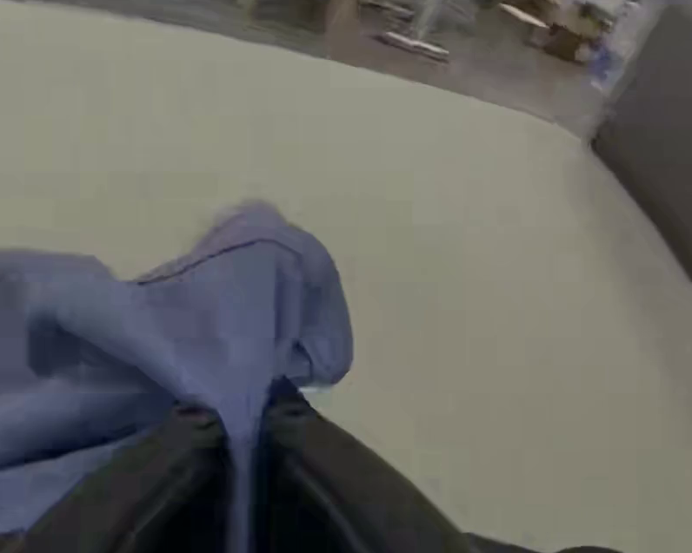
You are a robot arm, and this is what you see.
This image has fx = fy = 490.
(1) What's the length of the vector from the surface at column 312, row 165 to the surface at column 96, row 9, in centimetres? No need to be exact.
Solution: roughly 206 cm
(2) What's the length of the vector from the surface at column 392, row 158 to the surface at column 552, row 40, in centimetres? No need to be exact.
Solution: roughly 485 cm
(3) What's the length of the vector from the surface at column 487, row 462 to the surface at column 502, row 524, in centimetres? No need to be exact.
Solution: roughly 7 cm
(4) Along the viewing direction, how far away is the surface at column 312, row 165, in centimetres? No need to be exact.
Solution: roughly 76 cm
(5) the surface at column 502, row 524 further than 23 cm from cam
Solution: yes
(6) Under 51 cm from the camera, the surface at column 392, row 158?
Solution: no
